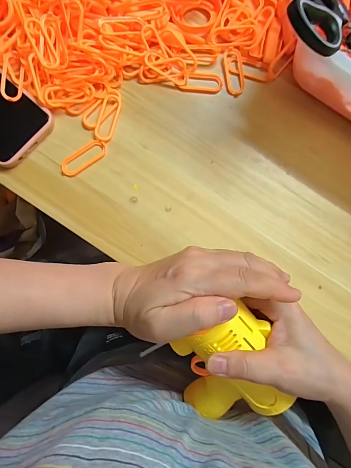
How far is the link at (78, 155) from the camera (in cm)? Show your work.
Endpoints: (61, 174), (105, 144)
Physical size: about 5.9 cm
Apparent size = sqrt((105 - 61)^2 + (174 - 144)^2) = 53 px
Focal length: about 300 px
Distance from the camera = focal length * physical size / apparent size = 300 * 5.9 / 53 = 33.4 cm
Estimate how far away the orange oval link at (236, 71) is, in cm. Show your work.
Endpoints: (230, 49), (236, 97)
Physical size: about 5.7 cm
Apparent size = sqrt((236 - 230)^2 + (97 - 49)^2) = 48 px
Distance from the camera = focal length * physical size / apparent size = 300 * 5.7 / 48 = 35.6 cm
